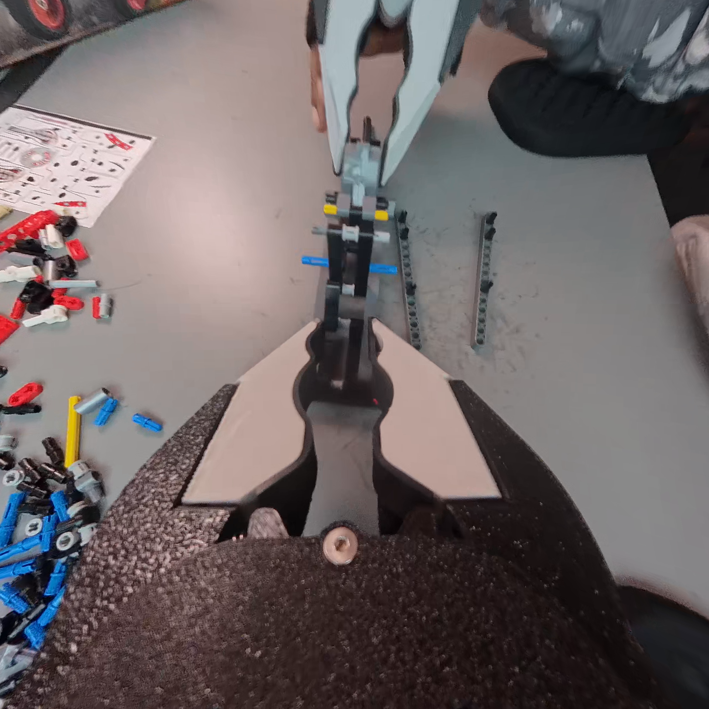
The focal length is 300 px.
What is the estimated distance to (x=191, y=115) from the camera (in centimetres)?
27.4

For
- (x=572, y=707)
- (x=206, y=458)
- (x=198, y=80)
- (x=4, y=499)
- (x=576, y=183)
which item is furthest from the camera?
(x=198, y=80)

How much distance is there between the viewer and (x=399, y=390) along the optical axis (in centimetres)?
9.3

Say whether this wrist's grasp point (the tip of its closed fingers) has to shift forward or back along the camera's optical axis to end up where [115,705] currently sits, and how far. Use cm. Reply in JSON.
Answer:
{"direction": "back", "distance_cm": 11.6}

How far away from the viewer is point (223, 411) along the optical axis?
0.277 feet

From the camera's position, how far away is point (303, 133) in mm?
272

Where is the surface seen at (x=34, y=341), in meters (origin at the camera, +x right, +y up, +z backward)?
(-0.200, 0.008, -0.186)

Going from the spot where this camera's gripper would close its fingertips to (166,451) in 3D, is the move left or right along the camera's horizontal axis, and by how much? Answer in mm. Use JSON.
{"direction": "left", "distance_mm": 46}

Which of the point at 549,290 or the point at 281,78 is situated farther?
the point at 281,78

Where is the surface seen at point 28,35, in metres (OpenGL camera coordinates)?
(-0.304, 0.298, -0.278)

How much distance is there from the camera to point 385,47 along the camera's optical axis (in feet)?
0.713

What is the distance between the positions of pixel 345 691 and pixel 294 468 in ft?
0.122

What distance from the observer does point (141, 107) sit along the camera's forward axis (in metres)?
0.273

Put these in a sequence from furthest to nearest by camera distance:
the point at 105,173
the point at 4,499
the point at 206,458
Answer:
the point at 105,173
the point at 4,499
the point at 206,458

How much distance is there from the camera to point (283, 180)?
25.0 centimetres

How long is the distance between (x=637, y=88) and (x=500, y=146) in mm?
138

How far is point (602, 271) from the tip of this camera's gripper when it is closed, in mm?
212

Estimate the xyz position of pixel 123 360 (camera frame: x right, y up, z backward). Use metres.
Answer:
(-0.143, -0.004, -0.185)

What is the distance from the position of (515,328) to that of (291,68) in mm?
344

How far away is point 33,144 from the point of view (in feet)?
0.811

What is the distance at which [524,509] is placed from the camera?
61 millimetres

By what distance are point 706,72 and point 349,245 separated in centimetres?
36.4

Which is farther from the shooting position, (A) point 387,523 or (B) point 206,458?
(A) point 387,523

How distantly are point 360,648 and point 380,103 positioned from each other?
0.383 metres

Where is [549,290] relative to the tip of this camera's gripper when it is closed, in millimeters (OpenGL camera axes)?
(145, 33, -68)

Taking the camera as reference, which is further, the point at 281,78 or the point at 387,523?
the point at 281,78

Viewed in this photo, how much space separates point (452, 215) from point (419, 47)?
0.343 feet
